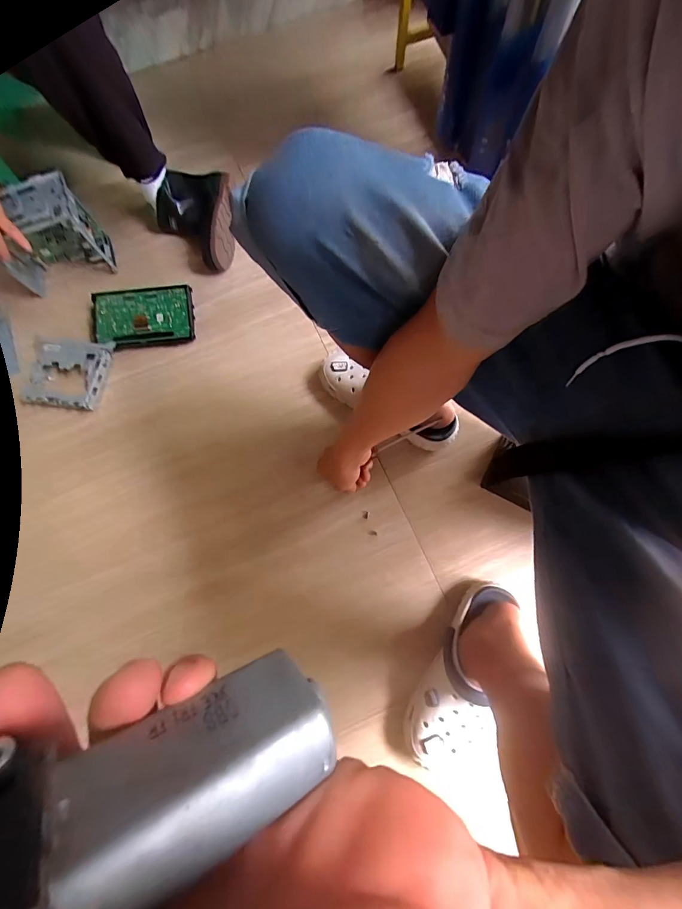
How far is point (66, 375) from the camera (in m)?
0.722
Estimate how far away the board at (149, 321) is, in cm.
75.7
